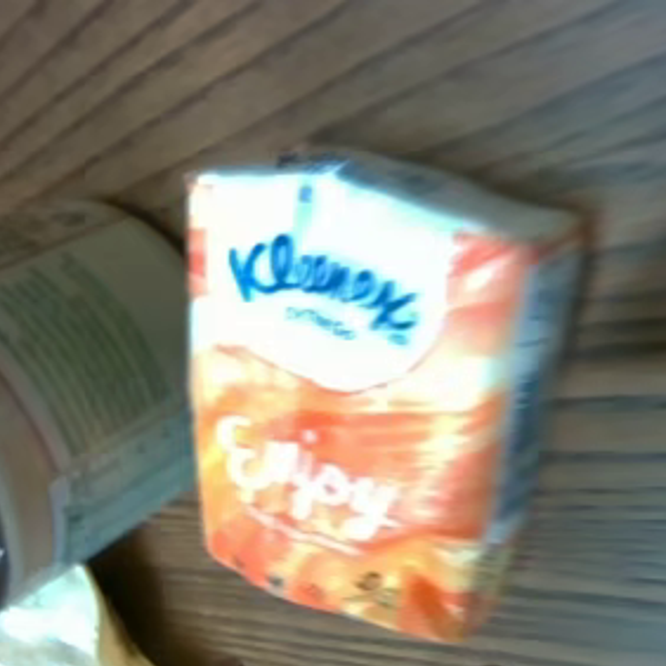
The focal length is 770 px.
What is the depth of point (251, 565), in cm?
13.4
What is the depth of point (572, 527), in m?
0.134
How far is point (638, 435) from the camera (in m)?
0.121
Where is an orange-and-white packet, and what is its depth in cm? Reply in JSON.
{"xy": [383, 282], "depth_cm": 10.1}
